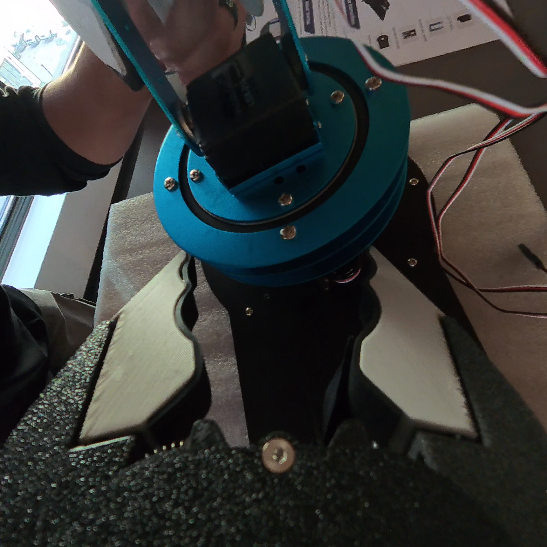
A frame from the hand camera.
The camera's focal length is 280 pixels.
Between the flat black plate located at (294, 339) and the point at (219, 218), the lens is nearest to the point at (219, 218).
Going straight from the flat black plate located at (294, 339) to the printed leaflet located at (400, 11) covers 30.4 cm.
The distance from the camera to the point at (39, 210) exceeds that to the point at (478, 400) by 148.2 cm.
